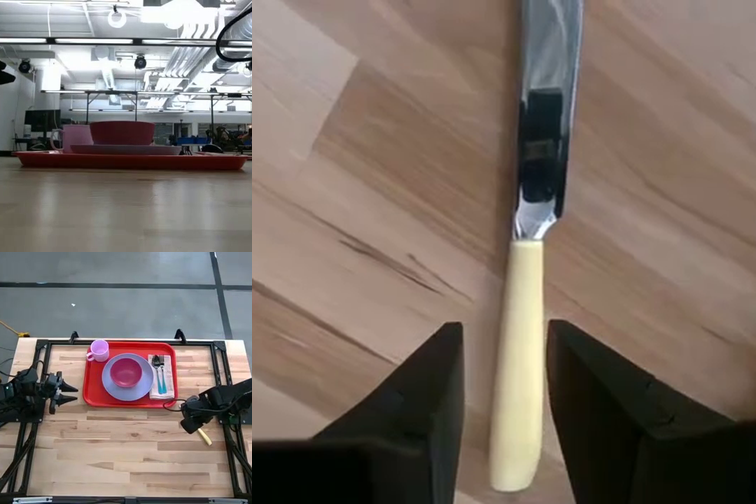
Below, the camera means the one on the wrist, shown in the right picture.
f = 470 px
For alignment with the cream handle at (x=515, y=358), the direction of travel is right.
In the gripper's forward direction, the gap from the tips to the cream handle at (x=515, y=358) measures 4.7 cm.
